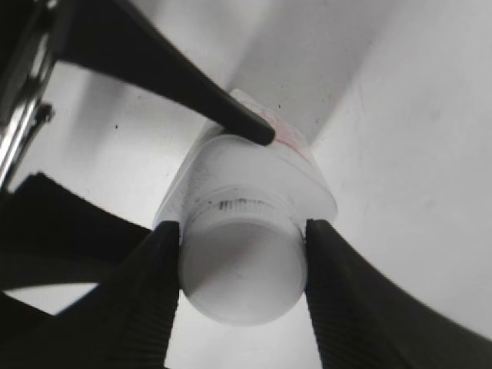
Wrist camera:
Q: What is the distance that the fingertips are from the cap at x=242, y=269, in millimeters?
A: 14 millimeters
